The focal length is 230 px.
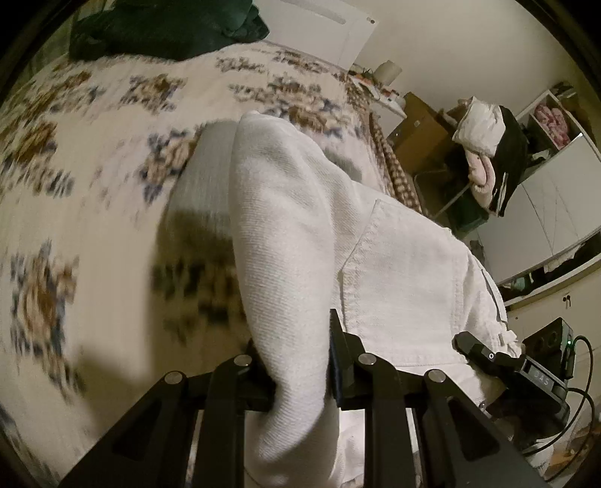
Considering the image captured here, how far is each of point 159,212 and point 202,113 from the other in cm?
29.9

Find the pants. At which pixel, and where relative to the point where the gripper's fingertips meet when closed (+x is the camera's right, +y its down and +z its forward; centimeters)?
[394, 270], offset (7.3, -2.3, 4.2)

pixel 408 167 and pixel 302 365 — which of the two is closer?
pixel 302 365

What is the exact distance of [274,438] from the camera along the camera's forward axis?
6.4cm

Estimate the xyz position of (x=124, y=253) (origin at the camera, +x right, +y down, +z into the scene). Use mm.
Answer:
(-254, -2, 259)

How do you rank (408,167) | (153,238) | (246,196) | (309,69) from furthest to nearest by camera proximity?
(408,167) → (309,69) → (153,238) → (246,196)

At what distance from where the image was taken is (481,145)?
109.7 cm

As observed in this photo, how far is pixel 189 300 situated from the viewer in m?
0.279

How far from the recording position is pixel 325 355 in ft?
0.271

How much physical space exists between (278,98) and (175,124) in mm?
352

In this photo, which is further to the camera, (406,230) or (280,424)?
(406,230)

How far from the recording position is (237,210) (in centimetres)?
10.0

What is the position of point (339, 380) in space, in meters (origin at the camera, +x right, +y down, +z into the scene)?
(0.013, 0.043, 0.071)

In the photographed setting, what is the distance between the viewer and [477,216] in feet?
5.482

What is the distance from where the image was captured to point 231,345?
28.0 cm

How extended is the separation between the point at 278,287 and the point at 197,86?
0.695m

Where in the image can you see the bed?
(94,195)

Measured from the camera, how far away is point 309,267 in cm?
9.4

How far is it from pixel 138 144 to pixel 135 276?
0.276 metres
